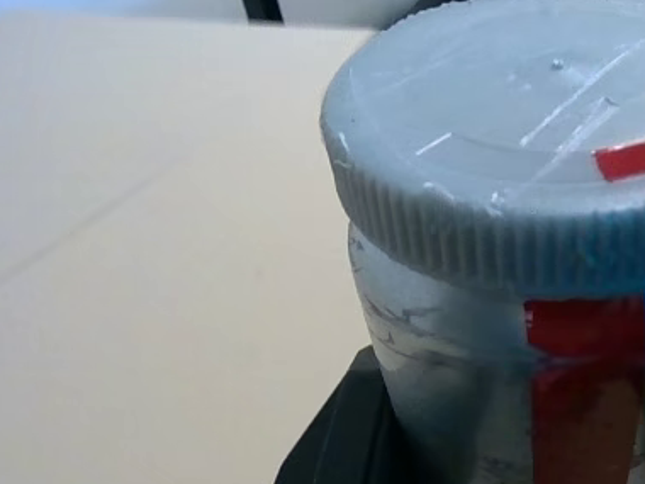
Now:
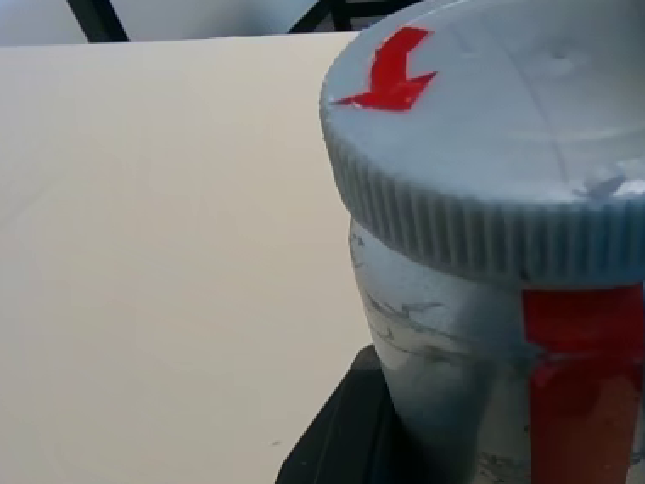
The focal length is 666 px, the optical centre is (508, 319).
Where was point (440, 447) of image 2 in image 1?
on the gripper
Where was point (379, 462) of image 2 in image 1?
on the gripper
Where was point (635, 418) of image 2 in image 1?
on the gripper
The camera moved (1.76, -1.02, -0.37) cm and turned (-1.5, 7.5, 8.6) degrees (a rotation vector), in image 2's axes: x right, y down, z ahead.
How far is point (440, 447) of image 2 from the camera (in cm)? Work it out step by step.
Match in image 1: it moves with the camera, so can't triangulate
Depth ≈ 10.0 cm
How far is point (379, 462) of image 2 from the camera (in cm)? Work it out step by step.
Match in image 1: it moves with the camera, so can't triangulate
Depth ≈ 9.6 cm
